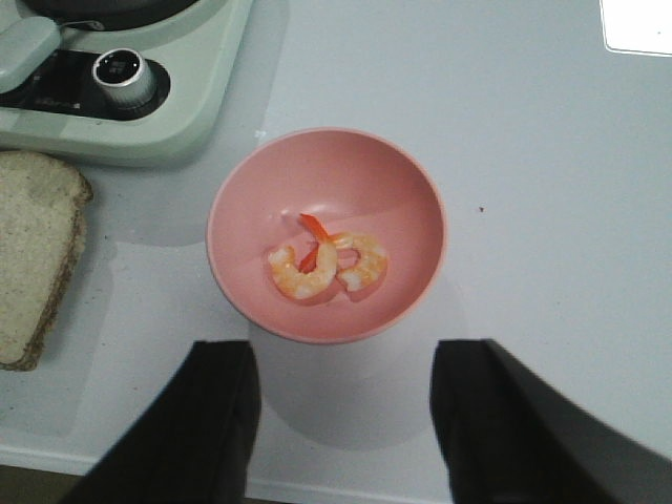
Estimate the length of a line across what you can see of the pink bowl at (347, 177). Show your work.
Actual size ≈ 13.1 cm
Opposite edges: (232, 172), (421, 298)
Size in pixels = sqrt((421 - 232)^2 + (298 - 172)^2) = 227 px
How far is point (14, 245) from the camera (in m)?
0.319
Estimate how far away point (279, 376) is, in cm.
31.0
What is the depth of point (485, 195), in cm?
36.0
